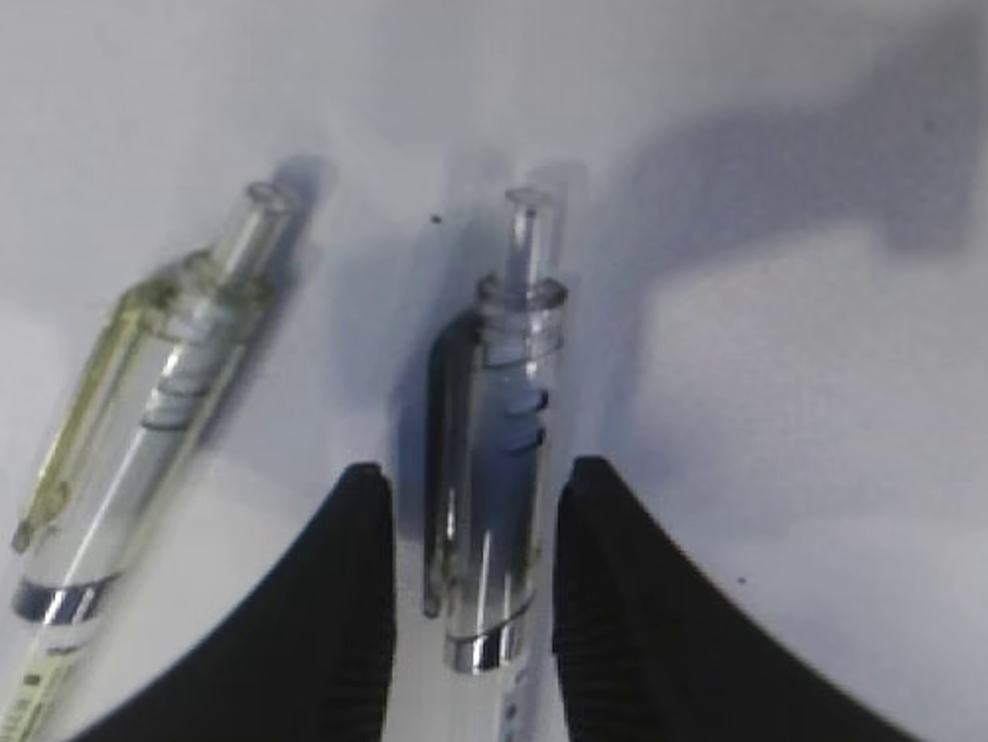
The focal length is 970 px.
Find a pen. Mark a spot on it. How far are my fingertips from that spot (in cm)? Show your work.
Where the fingertips would meet: at (467, 489), depth: about 12.1 cm
Pen: at (164, 362), depth: about 11.2 cm
Forward = object depth - fingertip depth = 11.2 - 12.1 = -0.9 cm
Right of the fingertips: about -3.5 cm
Down from the fingertips: about -1.7 cm
Distance = sqrt(forward^2 + right^2 + down^2) = sqrt((-0.9)^2 + (-3.5)^2 + (-1.7)^2) = 4.0 cm
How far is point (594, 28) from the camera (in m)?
0.107
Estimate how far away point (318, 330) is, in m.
0.120
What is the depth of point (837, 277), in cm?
11.9
